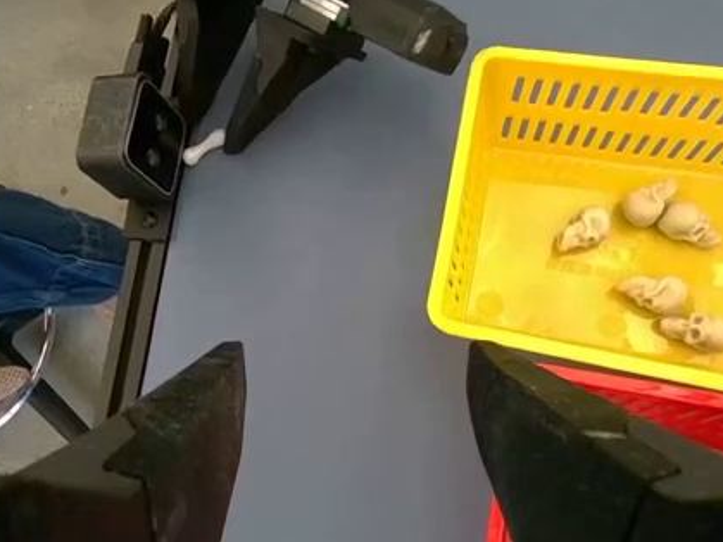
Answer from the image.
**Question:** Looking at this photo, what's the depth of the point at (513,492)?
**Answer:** 9.5 cm

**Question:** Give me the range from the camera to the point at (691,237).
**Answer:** 24.5 cm

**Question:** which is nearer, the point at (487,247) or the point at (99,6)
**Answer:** the point at (487,247)

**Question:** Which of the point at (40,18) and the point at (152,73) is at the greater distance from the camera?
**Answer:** the point at (40,18)

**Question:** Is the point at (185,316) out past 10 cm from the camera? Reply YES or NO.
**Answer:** YES

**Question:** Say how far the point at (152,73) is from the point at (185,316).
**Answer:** 12.1 cm

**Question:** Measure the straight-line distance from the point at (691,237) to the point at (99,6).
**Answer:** 150.9 cm

